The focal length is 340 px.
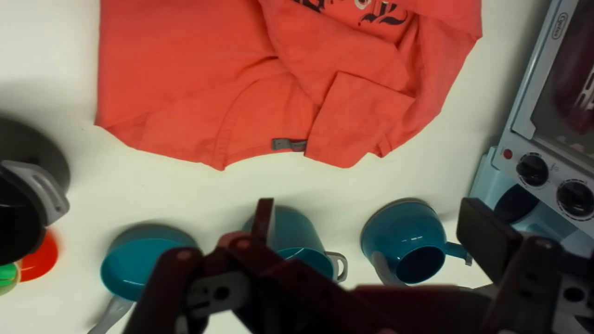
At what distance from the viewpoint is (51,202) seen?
0.925 ft

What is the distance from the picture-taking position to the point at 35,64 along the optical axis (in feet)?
0.963

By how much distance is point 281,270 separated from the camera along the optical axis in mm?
94

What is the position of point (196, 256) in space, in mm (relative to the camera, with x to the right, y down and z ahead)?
(-32, 28, 108)

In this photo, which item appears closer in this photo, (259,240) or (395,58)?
(259,240)

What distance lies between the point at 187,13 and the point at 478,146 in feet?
1.342

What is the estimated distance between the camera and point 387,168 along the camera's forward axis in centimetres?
46.0

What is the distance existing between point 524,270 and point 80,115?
36.4 cm

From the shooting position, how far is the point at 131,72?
0.306 m

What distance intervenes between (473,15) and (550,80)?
117mm

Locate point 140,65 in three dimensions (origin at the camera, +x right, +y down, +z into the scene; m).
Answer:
(-0.140, -0.091, 0.304)

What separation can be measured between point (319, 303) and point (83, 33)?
0.316 meters

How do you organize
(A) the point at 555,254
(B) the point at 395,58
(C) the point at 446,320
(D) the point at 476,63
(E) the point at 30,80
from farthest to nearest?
(D) the point at 476,63 > (B) the point at 395,58 > (E) the point at 30,80 > (A) the point at 555,254 > (C) the point at 446,320

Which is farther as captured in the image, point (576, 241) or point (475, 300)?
point (576, 241)

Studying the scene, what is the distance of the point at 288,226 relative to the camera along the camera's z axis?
41.7cm

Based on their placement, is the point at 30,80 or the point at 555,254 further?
the point at 30,80

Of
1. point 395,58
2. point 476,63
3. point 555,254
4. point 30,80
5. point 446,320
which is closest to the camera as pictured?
point 446,320

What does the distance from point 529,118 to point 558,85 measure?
0.046m

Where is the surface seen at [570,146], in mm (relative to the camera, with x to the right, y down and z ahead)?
(288, -23, 361)

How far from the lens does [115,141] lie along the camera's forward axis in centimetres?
34.6

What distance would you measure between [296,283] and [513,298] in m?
0.053

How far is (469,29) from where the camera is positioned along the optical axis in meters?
0.356

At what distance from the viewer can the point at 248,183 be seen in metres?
0.415
